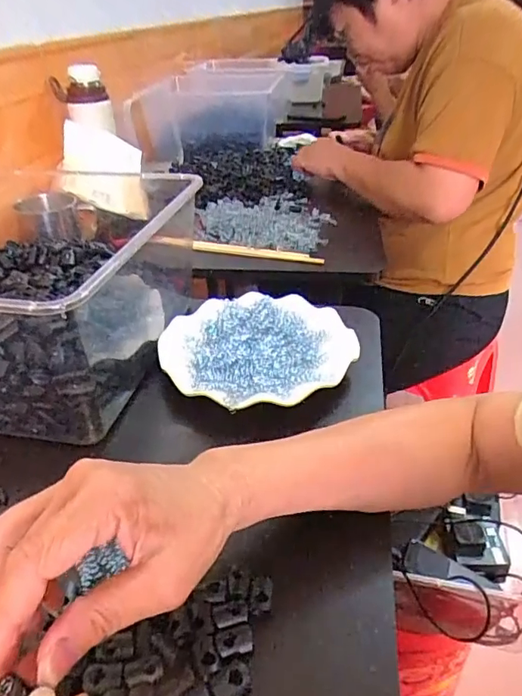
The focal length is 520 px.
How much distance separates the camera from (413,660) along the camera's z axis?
0.739 m

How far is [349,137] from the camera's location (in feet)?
3.315

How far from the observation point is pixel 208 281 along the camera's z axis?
70.8 centimetres

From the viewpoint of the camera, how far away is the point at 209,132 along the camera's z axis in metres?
1.261

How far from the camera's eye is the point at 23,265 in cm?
56.6

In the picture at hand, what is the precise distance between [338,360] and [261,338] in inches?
3.08

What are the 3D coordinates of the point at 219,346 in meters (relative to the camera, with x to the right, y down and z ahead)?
(-0.040, -0.002, 0.495)

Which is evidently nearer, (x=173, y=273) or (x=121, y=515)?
(x=121, y=515)

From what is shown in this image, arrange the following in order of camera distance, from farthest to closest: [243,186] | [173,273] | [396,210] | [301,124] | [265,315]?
[301,124], [243,186], [396,210], [173,273], [265,315]

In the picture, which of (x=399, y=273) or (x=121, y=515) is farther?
(x=399, y=273)

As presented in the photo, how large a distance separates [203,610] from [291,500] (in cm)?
8.0

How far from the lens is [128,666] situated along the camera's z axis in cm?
27.7

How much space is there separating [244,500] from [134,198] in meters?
0.642

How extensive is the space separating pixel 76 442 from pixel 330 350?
240mm

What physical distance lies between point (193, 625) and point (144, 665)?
31mm

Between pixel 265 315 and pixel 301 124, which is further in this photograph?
pixel 301 124

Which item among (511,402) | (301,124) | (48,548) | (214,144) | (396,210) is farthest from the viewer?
(301,124)

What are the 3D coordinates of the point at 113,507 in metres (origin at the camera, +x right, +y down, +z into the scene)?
(-0.063, 0.068, 0.222)

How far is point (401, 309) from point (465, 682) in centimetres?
63.0

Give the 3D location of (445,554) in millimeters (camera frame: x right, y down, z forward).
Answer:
(252, 282, 709)

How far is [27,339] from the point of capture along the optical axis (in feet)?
1.354

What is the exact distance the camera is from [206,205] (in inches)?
34.15

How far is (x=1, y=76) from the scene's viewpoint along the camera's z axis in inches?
28.62
